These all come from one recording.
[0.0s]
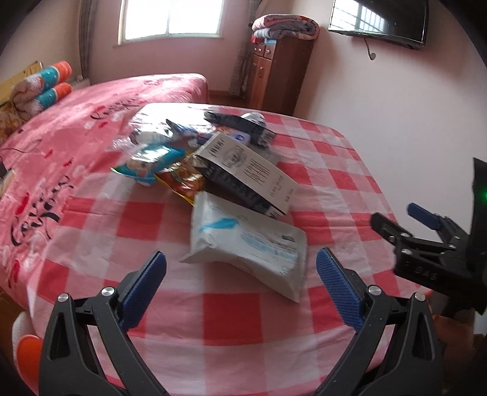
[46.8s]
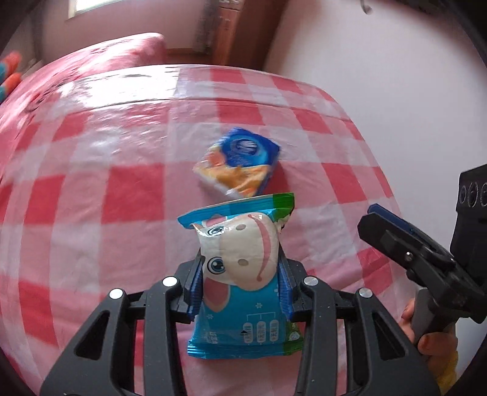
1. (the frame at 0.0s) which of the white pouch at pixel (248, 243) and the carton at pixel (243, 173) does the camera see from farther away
The carton
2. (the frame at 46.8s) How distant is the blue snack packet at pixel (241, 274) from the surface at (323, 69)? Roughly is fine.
Roughly 97 centimeters
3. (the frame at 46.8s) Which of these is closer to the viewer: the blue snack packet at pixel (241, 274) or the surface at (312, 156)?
The blue snack packet at pixel (241, 274)
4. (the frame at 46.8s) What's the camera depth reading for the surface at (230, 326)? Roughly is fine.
Roughly 8 centimeters
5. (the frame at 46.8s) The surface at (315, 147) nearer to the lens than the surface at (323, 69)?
Yes
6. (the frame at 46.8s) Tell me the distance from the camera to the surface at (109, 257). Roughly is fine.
Roughly 11 centimeters
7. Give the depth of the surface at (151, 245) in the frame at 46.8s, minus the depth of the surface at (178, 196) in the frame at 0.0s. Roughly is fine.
-12 centimeters
